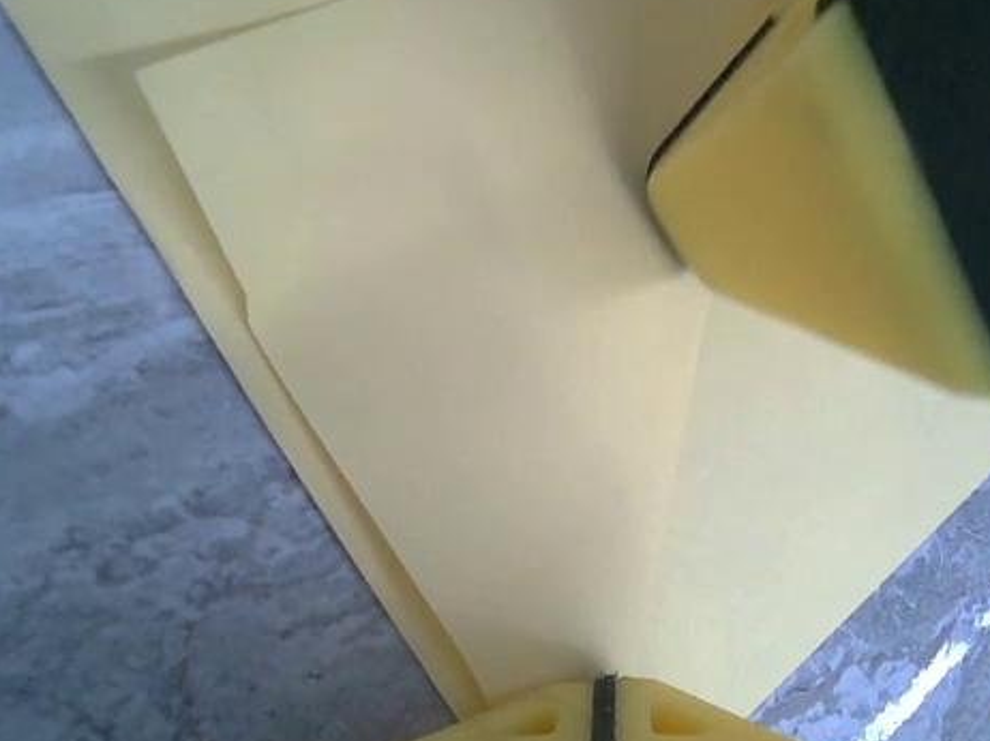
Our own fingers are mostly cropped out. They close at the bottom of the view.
Wrist image vertical direction from the tool axis for the paper located at (515, 373) = Up
tool tip to the paper located at (515, 373) along axis = 1.4cm
lateral move to align with the paper located at (515, 373) = 0.9cm to the left
